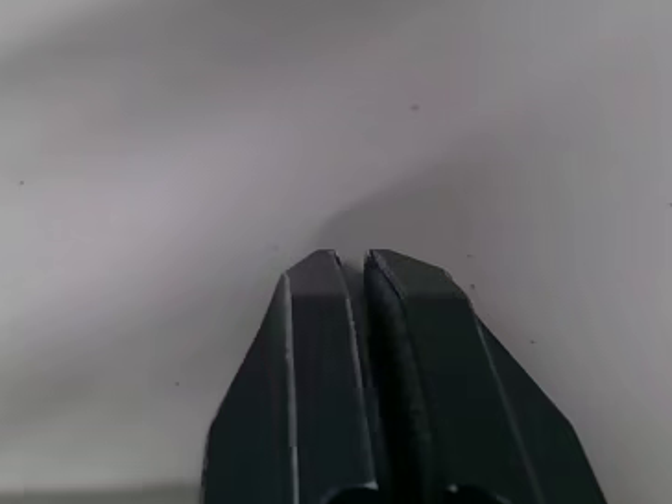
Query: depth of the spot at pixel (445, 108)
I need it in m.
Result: 0.110
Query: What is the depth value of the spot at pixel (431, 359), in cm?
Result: 7.1
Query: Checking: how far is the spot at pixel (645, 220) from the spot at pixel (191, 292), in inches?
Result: 2.5
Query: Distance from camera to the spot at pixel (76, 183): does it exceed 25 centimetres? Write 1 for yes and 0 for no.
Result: 0
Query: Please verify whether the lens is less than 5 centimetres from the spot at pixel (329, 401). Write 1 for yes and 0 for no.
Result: 0
